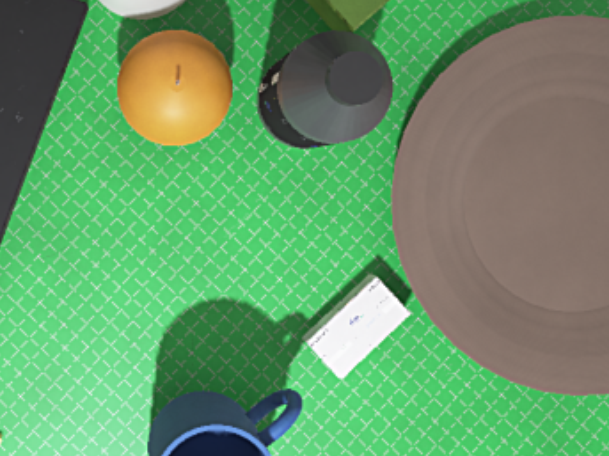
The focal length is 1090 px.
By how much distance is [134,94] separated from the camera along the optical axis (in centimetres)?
70.0

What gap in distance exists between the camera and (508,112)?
801mm

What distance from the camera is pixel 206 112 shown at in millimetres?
707

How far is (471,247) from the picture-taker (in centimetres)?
80.1

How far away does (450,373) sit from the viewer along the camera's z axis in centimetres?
80.6

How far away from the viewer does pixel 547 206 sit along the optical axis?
809mm

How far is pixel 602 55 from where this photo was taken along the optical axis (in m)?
0.802
